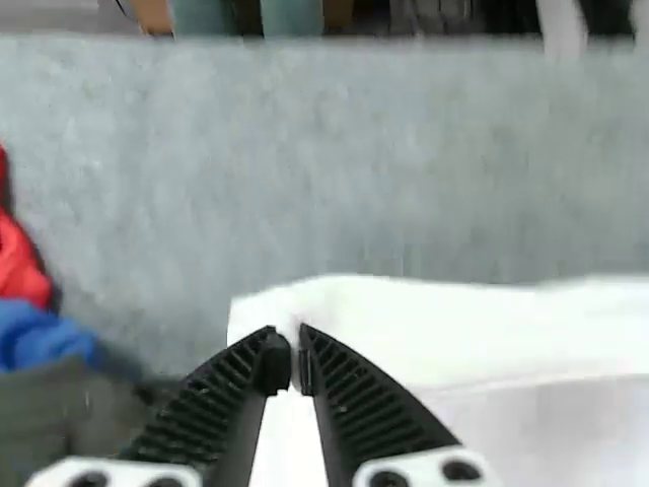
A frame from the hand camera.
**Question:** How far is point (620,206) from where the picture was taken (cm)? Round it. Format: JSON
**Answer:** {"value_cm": 24}

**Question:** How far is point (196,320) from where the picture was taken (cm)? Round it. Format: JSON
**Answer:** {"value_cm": 23}

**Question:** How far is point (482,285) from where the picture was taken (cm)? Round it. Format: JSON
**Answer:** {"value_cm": 24}

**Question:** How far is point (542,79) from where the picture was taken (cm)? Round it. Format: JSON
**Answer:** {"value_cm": 26}

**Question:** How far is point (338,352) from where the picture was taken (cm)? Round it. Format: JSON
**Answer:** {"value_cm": 11}

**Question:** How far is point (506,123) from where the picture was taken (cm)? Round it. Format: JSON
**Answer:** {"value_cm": 25}

